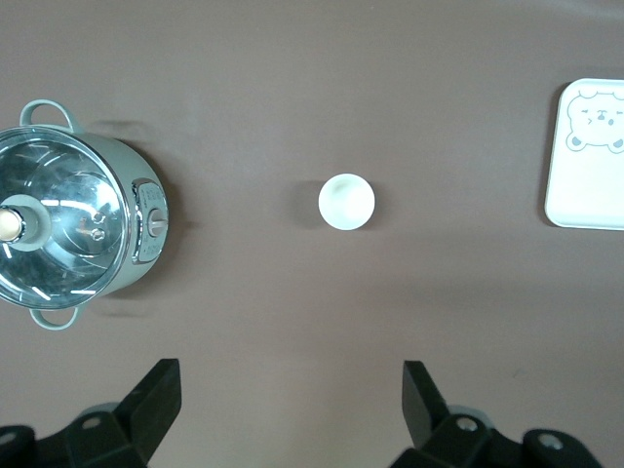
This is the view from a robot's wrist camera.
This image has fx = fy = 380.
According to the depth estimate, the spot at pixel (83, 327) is 650 millimeters from the camera.
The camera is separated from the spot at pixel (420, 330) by 625 millimeters.
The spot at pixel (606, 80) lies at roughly 557 millimeters from the camera.
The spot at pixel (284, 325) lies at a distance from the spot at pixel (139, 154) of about 364 millimeters.
